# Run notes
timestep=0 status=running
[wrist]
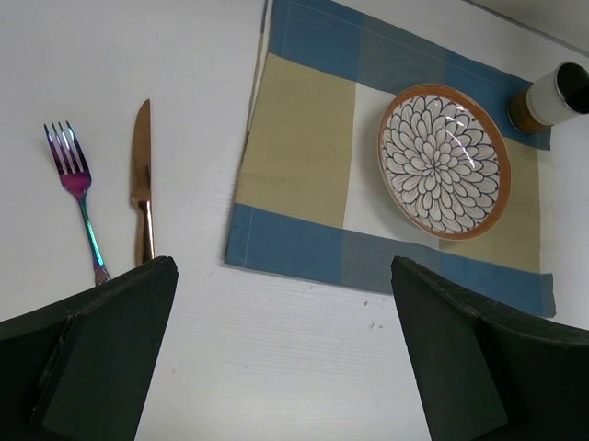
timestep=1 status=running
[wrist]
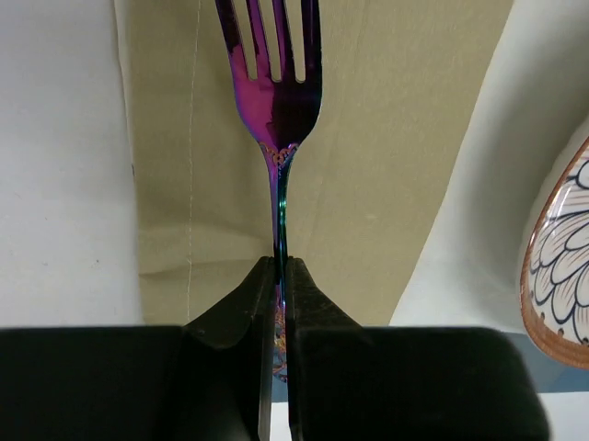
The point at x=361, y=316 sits 19.6cm from the camera.
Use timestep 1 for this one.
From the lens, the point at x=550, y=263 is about 17.7cm away.
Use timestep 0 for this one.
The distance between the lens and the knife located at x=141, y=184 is 36.3cm.
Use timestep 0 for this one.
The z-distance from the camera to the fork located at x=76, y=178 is 34.4cm.
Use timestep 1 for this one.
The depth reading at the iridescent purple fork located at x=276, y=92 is 10.5cm.
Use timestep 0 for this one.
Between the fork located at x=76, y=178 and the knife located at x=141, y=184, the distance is 5.9cm.
